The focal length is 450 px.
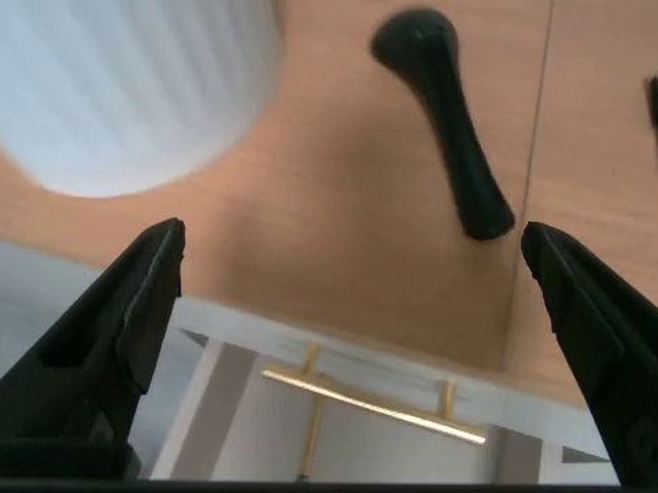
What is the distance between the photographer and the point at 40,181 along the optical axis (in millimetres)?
241

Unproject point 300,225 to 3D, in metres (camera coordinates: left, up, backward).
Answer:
(0.016, 0.012, -0.245)

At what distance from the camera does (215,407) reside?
0.49 m

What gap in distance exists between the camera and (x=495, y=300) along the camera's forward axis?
22.1 centimetres

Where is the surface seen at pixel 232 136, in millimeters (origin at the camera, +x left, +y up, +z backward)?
(52, 59, -241)

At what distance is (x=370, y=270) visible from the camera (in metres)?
0.23

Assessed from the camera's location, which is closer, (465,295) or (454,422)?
(465,295)

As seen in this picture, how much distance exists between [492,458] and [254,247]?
0.47m

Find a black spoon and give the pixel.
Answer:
(447, 122)

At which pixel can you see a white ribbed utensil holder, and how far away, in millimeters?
[104,82], 169 millimeters

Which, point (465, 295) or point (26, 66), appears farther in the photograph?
point (465, 295)

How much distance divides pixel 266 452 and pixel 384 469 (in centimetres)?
14.7

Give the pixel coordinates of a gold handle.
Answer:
(365, 403)

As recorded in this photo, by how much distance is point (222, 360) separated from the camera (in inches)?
18.86

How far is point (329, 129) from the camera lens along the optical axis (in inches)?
10.75

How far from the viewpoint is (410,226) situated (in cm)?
24.4

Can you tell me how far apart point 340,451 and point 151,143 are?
0.48 metres

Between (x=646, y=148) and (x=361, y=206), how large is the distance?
0.17 m

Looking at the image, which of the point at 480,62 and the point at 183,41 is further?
the point at 480,62

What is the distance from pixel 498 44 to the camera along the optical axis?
0.32m
